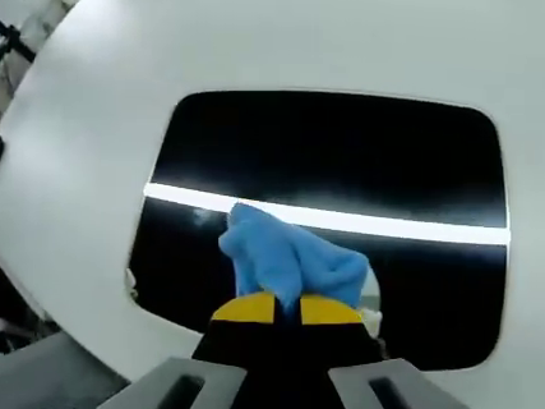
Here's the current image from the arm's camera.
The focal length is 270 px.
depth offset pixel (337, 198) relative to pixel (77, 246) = -4.1 cm
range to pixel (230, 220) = 13.3 cm
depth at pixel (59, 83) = 27.7 cm
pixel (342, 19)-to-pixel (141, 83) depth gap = 3.1 cm
